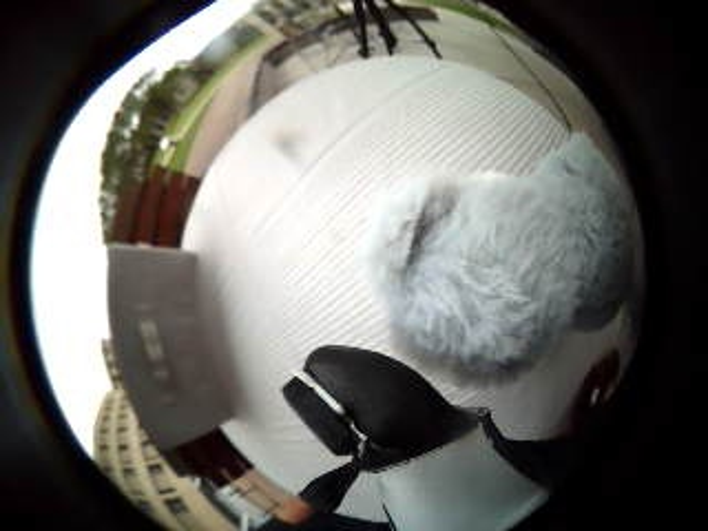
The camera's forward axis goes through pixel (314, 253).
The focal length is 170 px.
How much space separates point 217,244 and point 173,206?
1230 millimetres

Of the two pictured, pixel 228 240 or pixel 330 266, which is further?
pixel 228 240

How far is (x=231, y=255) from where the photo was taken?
20.6 centimetres

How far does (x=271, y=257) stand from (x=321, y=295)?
0.217 ft

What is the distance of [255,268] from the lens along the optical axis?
0.179 metres

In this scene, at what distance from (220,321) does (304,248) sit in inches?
6.80

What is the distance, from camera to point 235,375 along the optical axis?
0.198 m

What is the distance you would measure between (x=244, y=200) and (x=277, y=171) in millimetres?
60

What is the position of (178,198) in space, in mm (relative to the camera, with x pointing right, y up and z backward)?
(-1034, 427, -1038)

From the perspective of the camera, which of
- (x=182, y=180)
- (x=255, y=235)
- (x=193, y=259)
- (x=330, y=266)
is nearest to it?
(x=330, y=266)

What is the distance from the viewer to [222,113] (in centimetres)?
147.7

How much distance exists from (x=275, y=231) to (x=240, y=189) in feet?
0.323

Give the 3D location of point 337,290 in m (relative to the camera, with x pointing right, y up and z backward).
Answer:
(0.017, -0.028, -0.127)

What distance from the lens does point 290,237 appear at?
0.512 ft

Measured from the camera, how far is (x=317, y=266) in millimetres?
139

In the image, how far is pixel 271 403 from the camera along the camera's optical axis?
162mm

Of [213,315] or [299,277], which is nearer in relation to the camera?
[299,277]

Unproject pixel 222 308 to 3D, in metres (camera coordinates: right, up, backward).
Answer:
(-0.126, -0.074, -0.210)

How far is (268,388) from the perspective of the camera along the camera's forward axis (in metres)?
0.164

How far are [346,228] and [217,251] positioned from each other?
189mm

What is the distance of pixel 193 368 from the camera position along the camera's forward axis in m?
0.208

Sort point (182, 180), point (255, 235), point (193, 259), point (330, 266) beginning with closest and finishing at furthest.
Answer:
point (330, 266)
point (255, 235)
point (193, 259)
point (182, 180)

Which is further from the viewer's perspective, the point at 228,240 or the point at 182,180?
the point at 182,180
